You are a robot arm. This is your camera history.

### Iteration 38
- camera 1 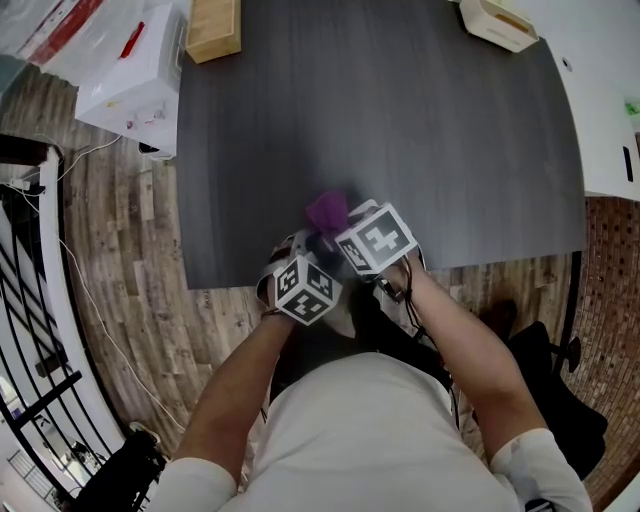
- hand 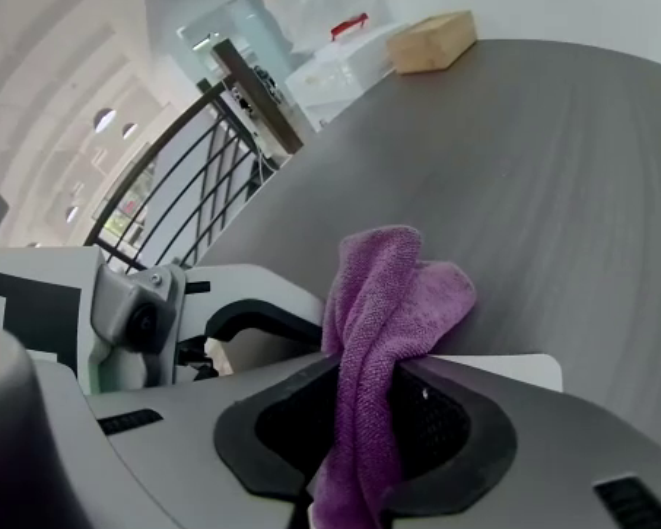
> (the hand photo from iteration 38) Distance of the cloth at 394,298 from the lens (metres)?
Roughly 0.10 m.

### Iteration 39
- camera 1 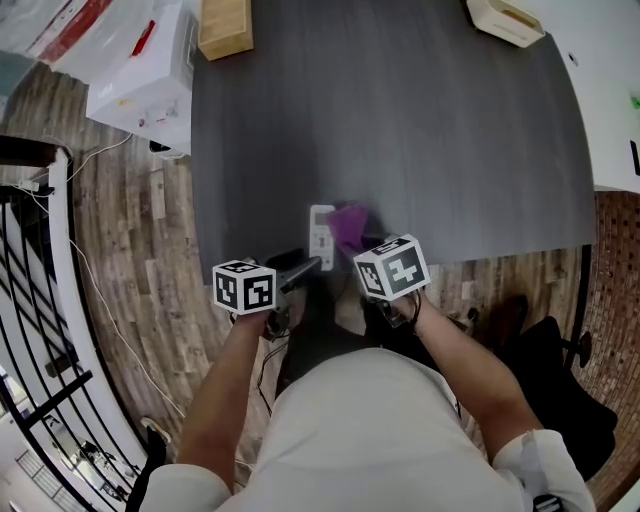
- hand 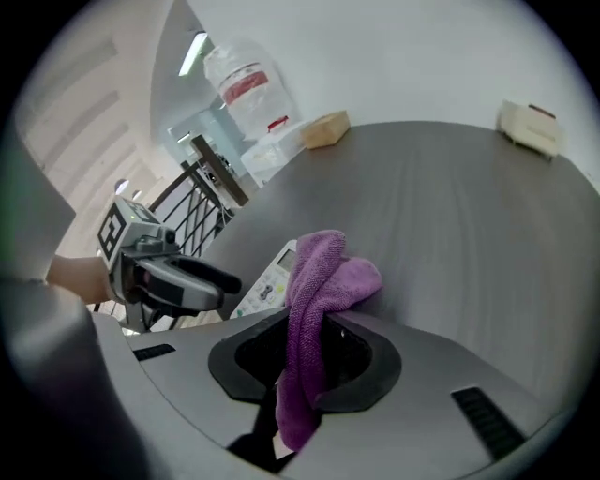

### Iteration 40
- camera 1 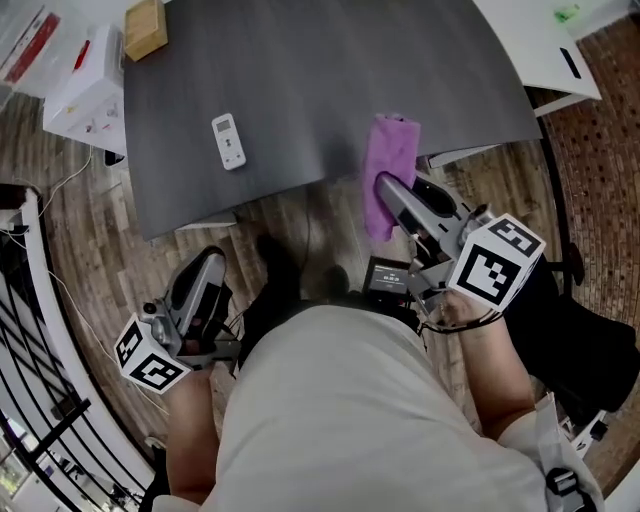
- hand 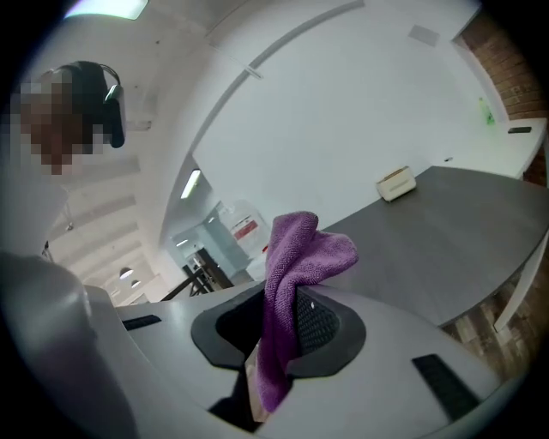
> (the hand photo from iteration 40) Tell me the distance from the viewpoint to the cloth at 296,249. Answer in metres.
0.10 m, roughly.
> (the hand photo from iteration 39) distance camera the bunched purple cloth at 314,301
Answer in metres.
It's roughly 0.09 m from the lens.
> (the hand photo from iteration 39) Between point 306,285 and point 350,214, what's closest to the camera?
point 306,285
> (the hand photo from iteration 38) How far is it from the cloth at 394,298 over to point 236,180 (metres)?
That's roughly 2.52 m.
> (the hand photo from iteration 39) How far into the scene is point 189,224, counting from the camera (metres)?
Approximately 2.10 m.
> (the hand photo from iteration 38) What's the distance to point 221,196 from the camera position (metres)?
Estimated at 2.26 m.
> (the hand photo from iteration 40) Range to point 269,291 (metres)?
Roughly 0.09 m.
